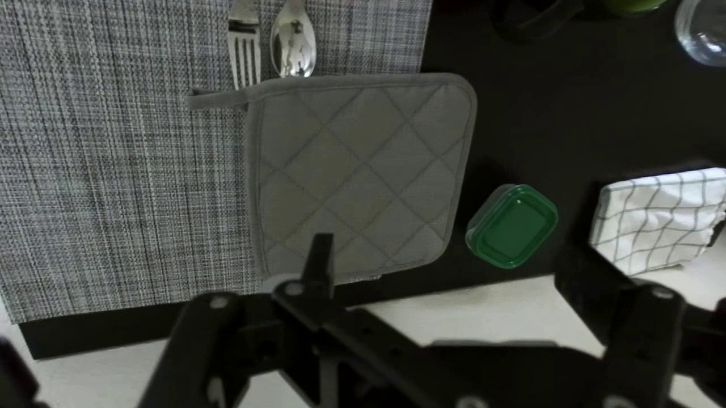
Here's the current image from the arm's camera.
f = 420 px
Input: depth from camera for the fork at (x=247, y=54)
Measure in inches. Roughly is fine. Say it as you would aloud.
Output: Twelve inches
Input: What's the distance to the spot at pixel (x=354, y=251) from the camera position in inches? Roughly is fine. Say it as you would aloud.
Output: Sixteen inches
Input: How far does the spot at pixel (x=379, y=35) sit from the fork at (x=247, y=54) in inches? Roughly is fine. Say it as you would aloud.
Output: Four inches
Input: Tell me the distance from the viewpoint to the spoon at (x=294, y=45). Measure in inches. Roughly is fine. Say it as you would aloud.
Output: Twelve inches
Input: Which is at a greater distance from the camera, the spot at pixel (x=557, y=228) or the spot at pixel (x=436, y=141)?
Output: The spot at pixel (x=557, y=228)
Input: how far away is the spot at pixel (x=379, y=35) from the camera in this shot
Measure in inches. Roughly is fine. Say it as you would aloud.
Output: Thirteen inches
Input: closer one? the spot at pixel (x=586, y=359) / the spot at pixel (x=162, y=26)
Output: The spot at pixel (x=586, y=359)
